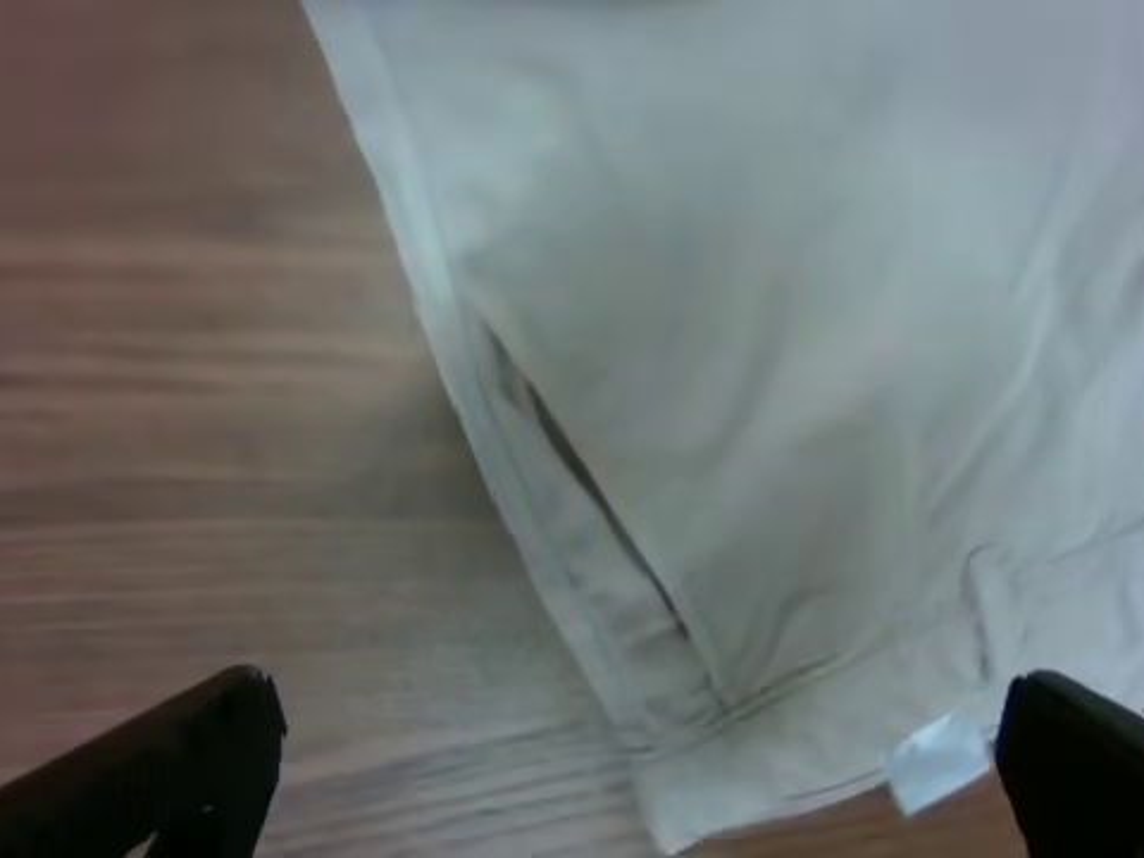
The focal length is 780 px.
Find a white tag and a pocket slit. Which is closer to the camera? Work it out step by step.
White tag: at (930, 763), depth ≈ 27.7 cm
Pocket slit: at (561, 444), depth ≈ 24.0 cm
Comparison: 24.0 < 27.7
Answer: pocket slit
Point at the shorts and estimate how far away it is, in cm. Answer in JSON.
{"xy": [885, 313], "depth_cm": 24.3}
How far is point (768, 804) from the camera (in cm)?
27.3
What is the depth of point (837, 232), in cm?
23.6
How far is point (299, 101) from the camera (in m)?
0.213
